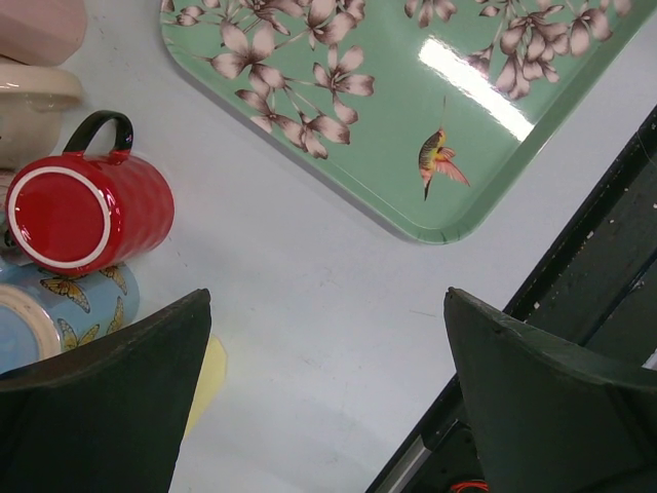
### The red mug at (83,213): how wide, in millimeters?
109 mm.

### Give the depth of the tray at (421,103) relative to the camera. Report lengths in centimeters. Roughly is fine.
33 cm.

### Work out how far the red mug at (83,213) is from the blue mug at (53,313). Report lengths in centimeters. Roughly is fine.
7 cm.

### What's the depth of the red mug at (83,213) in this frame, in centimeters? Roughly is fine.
27 cm.

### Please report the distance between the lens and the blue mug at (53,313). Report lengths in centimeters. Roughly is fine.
26 cm.

